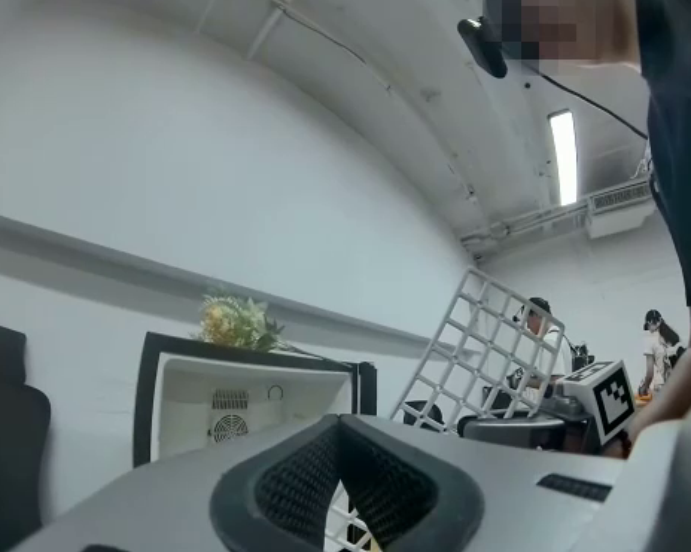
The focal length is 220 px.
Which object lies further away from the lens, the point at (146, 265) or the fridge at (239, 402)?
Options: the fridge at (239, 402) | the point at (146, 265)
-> the point at (146, 265)
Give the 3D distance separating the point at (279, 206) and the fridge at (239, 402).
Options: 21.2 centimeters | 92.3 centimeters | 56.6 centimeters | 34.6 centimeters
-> 92.3 centimeters
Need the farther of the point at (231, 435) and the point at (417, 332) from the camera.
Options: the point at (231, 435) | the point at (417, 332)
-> the point at (417, 332)
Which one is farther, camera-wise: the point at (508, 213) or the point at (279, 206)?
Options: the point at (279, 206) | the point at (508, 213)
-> the point at (508, 213)
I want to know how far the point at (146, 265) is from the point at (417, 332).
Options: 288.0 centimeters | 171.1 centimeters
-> 171.1 centimeters
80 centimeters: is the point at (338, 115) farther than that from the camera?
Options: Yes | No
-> Yes
